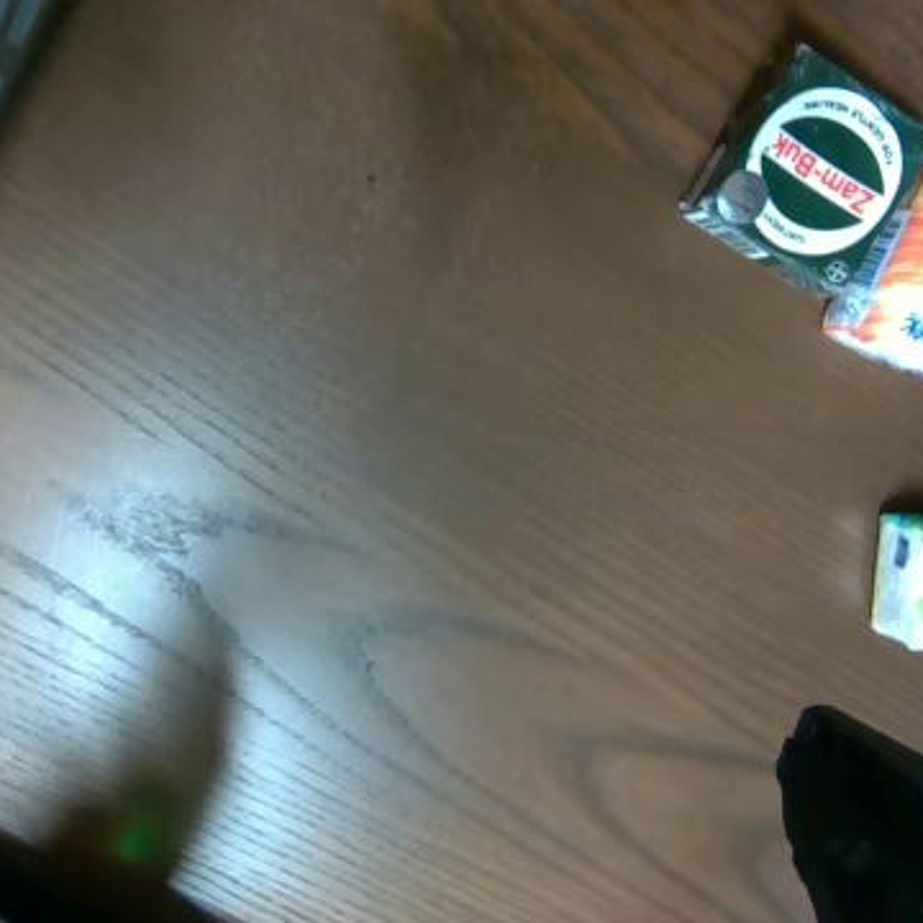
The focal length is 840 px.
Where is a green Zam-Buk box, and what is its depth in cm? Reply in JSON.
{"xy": [819, 157], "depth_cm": 28.7}
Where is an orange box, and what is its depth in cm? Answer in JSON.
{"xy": [921, 311], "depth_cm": 29.5}
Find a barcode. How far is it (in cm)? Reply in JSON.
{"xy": [701, 216], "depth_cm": 30.3}
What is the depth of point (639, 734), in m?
0.362
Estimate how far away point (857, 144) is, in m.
0.286
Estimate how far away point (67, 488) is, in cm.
32.9
